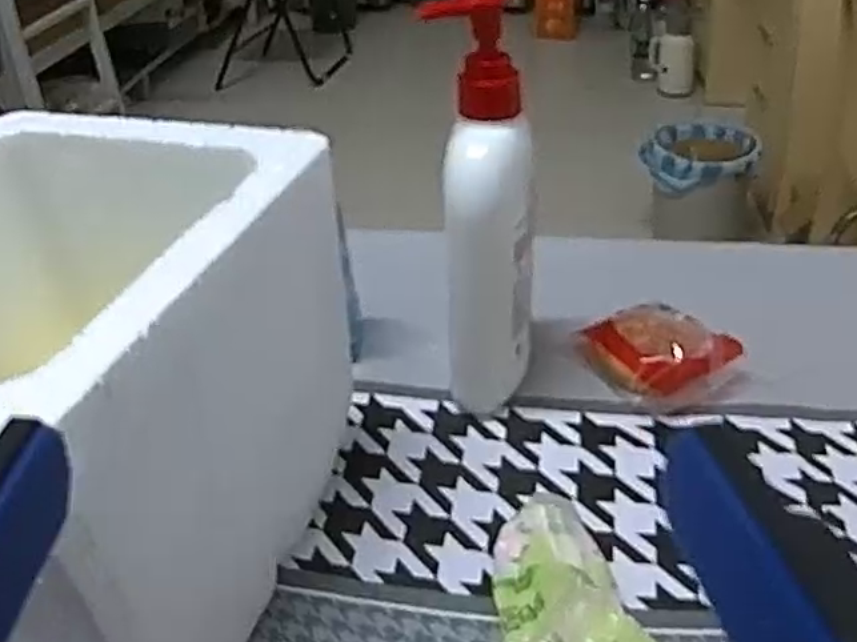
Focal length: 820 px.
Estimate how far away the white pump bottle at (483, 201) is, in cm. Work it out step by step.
True size: about 4.1 cm
Edges: (442, 205), (535, 197)
Apparent size = sqrt((535 - 442)^2 + (205 - 197)^2) = 93 px
Distance from the camera = focal length * true size / apparent size = 820 * 4.1 / 93 = 36.2 cm
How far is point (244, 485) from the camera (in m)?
0.269
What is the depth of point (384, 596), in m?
0.303
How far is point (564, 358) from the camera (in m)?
0.426
